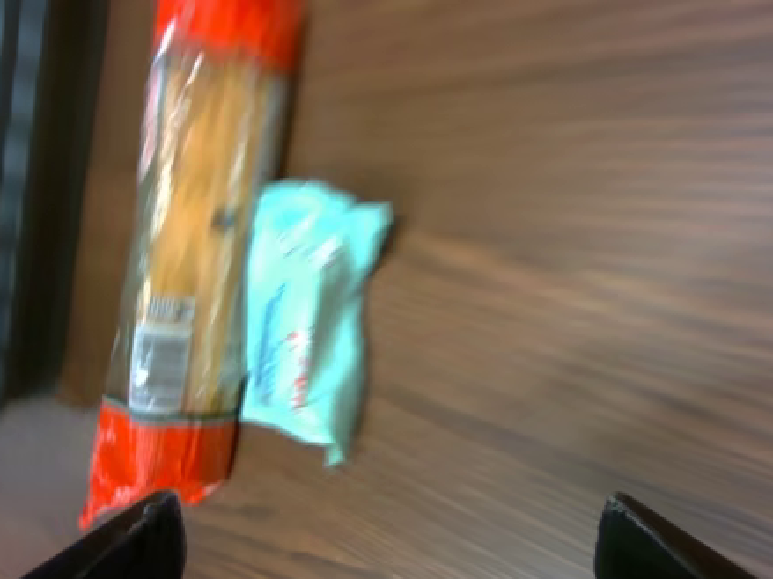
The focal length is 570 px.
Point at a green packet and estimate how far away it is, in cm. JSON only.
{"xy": [319, 231], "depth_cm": 25.6}
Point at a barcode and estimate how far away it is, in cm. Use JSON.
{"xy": [159, 354], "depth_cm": 27.9}
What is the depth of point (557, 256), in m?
0.232
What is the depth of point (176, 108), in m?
0.273
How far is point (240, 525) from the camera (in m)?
0.326
